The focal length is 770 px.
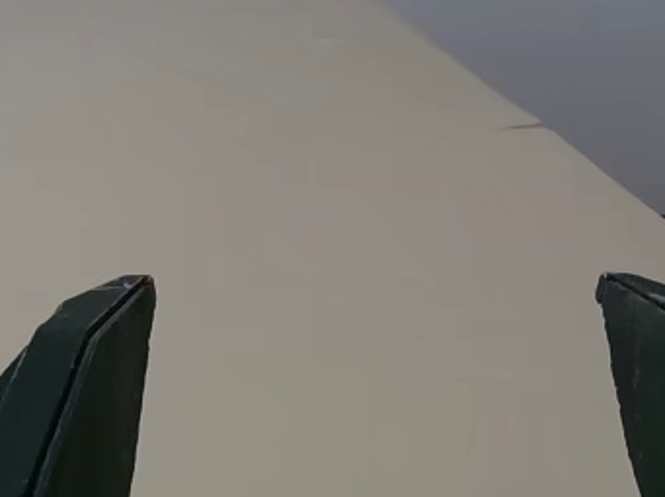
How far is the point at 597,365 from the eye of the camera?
0.935 ft

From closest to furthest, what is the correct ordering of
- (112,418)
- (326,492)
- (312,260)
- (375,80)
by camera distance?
(112,418) < (326,492) < (312,260) < (375,80)

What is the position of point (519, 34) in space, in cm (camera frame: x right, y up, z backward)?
(27.3, 31.4, -113.2)

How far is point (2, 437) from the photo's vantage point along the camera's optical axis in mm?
79

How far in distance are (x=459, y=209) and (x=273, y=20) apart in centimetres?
36.0

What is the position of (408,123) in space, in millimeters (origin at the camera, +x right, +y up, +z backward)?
(48, 79, -489)

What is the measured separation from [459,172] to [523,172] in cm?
3.8

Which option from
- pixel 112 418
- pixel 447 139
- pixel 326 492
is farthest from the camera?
pixel 447 139

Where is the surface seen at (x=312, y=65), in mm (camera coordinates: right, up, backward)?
(-15, 138, -581)

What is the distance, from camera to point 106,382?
0.314ft

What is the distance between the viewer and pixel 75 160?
41.2cm

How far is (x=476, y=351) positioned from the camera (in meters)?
0.288

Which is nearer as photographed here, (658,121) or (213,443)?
(213,443)

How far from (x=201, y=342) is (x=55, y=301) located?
0.210 ft

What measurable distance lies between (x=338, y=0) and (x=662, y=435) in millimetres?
714

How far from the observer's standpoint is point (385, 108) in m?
0.511

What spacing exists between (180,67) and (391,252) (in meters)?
0.287

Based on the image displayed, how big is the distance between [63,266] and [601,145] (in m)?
1.139

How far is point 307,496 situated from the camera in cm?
22.1

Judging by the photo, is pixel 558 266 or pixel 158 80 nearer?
pixel 558 266

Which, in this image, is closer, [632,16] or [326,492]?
[326,492]

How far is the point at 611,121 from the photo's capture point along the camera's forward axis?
127.5 centimetres

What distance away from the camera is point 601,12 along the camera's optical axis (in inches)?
45.58
